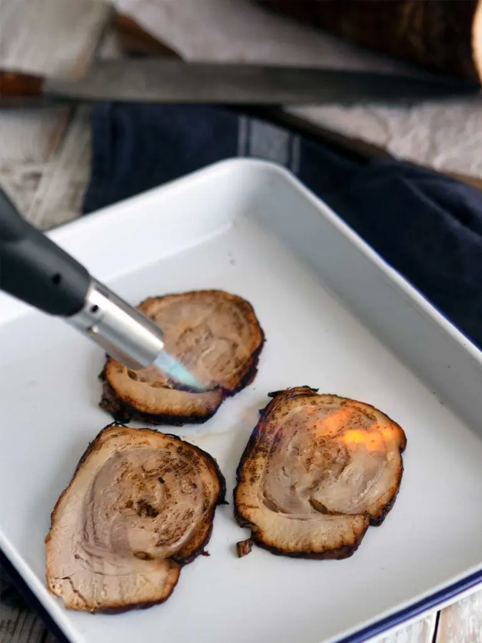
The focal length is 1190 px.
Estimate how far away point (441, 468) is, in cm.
48.8
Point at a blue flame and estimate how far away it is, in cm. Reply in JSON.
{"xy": [178, 372], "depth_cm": 50.7}
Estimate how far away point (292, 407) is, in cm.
49.5
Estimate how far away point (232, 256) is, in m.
0.573
